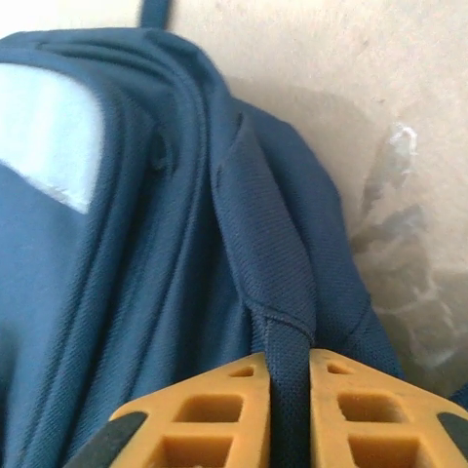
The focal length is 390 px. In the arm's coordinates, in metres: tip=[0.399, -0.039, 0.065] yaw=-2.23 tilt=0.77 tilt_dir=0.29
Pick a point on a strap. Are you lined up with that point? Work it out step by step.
Strap: pixel (274, 264)
Spot straight below the gripper: (337, 347)
Offset right in the image ~ -0.002 m
Offset up in the image ~ 0.026 m
Image right, in the arm's axes = (cos(yaw), sin(yaw)) = (cos(-2.23), sin(-2.23)) = (-0.612, -0.790)
Image up, in the arm's axes = (-sin(yaw), cos(yaw)) = (0.790, -0.612)
Move = offset right * image right + offset up * image up = -0.002 * (-0.612, -0.790) + 0.026 * (0.790, -0.612) = (0.022, -0.014) m
Target = tip + move = (0.399, -0.039) + (0.022, -0.014) = (0.421, -0.053) m
Distance to move = sqrt(0.022**2 + (-0.014)**2) = 0.026 m
Lined up (within 0.02 m)? 0.026 >= 0.02, so no
